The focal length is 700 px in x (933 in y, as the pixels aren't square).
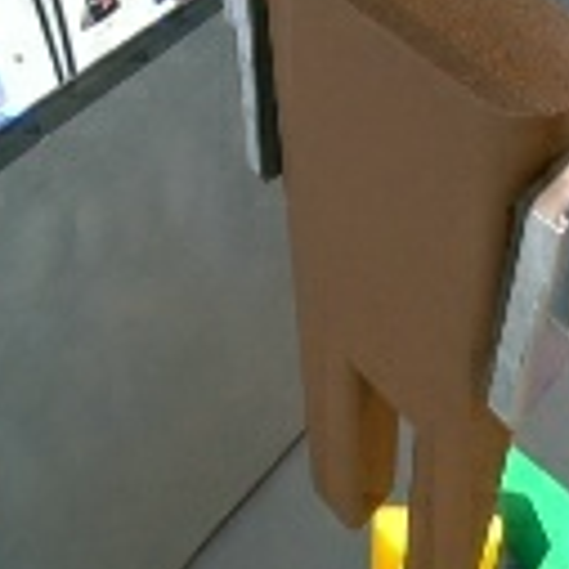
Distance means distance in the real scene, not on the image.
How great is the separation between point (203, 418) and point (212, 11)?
0.207 m

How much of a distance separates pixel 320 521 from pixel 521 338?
14.02 inches

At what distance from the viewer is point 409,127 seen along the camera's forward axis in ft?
0.401

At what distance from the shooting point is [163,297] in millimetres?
451

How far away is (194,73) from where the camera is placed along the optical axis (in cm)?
47.2

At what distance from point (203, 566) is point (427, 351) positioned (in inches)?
13.17

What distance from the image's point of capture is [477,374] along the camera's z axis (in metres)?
0.141

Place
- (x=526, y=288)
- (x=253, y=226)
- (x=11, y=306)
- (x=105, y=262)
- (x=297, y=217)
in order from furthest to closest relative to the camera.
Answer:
1. (x=253, y=226)
2. (x=105, y=262)
3. (x=11, y=306)
4. (x=297, y=217)
5. (x=526, y=288)

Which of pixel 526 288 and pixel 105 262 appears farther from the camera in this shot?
pixel 105 262

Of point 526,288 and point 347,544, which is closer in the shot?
point 526,288

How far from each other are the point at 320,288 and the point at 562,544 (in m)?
0.272

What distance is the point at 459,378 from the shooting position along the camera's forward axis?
0.143m

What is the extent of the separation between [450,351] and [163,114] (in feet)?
1.144

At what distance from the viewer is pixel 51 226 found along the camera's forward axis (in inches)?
16.68

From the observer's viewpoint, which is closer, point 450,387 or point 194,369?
point 450,387

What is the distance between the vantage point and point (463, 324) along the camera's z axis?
134mm

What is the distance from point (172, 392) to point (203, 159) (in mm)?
115

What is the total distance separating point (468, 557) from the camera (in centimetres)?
19.4

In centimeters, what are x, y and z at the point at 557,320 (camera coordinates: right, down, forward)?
(4.6, 0.4, 11.5)

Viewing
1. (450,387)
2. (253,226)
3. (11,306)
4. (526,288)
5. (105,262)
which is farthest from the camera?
(253,226)

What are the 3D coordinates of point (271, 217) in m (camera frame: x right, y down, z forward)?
(-0.008, -0.033, 0.489)

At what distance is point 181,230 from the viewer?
1.509 feet

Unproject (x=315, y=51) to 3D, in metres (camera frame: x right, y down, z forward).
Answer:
(0.006, -0.032, 0.135)
